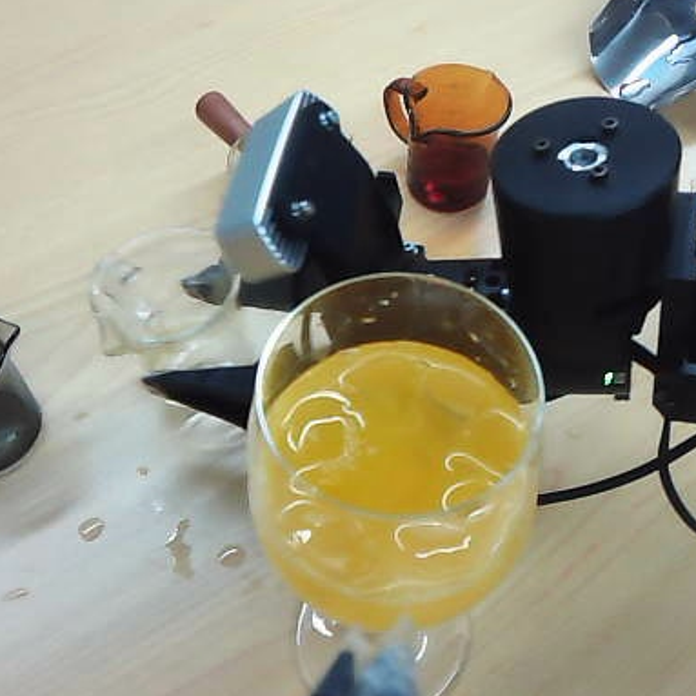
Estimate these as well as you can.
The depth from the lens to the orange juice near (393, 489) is 20.9 cm.
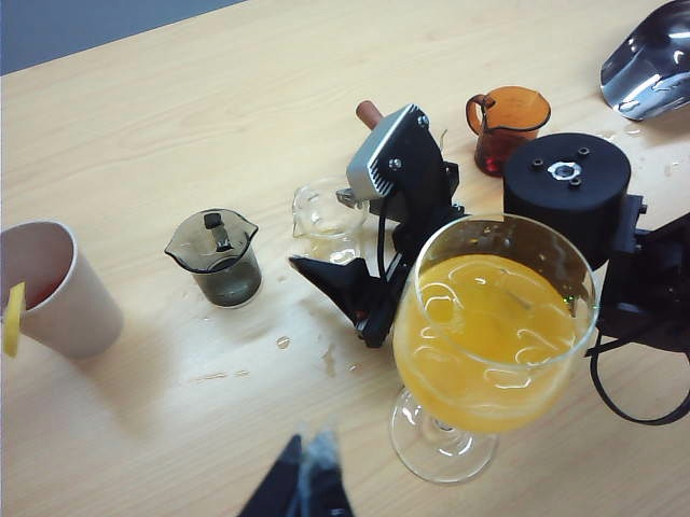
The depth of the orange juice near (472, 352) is 20.0 cm.
